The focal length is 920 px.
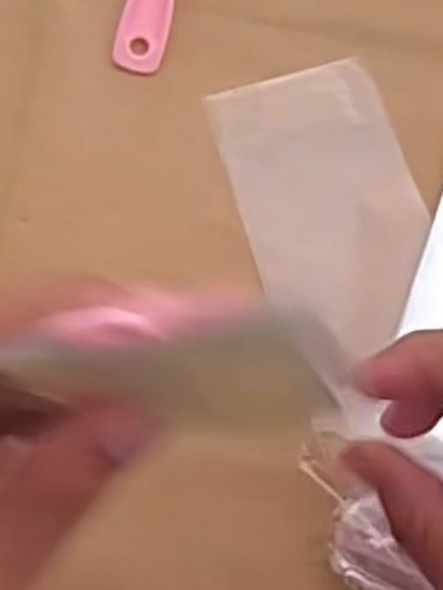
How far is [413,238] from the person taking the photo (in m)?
0.358

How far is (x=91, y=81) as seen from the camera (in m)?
0.366

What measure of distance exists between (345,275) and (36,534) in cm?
17.8

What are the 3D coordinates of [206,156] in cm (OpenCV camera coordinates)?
(-0.6, -5.5, 36.2)

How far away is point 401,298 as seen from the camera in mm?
353

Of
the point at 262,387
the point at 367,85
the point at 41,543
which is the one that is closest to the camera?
the point at 41,543

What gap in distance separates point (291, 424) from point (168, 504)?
2.04 inches

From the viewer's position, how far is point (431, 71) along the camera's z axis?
37.7cm

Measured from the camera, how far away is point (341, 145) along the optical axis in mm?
362

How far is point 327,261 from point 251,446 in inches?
2.91

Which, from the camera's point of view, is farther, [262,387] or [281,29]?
[281,29]

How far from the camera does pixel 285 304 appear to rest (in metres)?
0.347

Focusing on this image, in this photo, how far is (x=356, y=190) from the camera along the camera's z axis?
0.358 m

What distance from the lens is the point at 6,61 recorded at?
36.8cm

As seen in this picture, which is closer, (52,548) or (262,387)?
(52,548)

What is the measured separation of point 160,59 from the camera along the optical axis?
36.8 cm

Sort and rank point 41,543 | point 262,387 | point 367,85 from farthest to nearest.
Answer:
point 367,85, point 262,387, point 41,543

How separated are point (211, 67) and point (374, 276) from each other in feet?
0.353

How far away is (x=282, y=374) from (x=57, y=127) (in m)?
0.132

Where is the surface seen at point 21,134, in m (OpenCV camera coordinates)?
(-0.080, -0.064, 0.362)

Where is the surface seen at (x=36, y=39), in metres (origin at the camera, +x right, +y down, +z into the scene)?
(-0.076, -0.105, 0.371)
